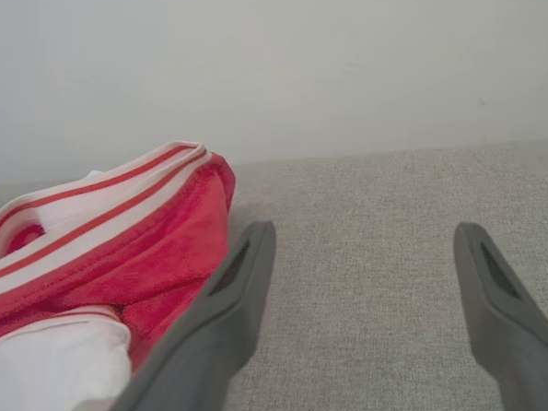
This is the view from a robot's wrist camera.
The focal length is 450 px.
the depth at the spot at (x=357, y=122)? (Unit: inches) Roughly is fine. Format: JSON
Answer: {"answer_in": 22}
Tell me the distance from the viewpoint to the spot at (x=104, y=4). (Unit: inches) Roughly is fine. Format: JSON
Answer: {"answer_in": 21}
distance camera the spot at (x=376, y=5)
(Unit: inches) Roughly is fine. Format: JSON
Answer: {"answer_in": 19}
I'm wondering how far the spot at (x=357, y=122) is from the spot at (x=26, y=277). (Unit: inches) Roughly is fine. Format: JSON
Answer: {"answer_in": 17}
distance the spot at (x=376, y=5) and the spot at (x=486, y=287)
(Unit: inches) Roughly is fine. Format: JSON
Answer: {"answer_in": 18}
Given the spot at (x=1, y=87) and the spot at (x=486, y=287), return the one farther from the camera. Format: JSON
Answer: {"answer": "spot at (x=1, y=87)"}
